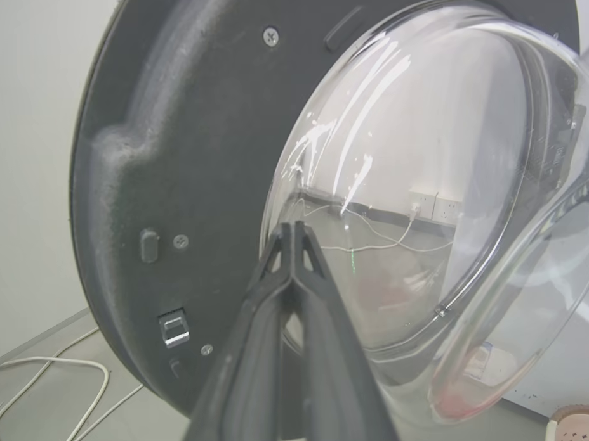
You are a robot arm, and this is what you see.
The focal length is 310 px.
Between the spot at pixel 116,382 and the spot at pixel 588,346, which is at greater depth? The spot at pixel 116,382
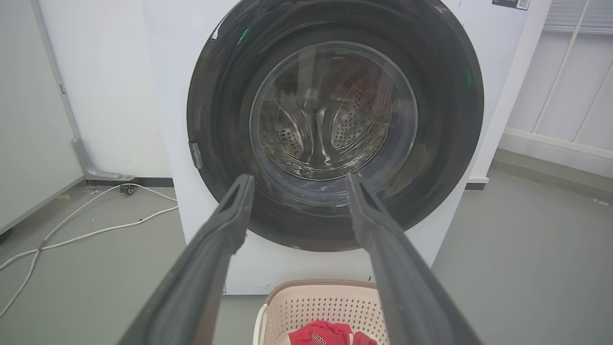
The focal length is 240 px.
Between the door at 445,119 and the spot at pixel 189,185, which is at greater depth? The spot at pixel 189,185
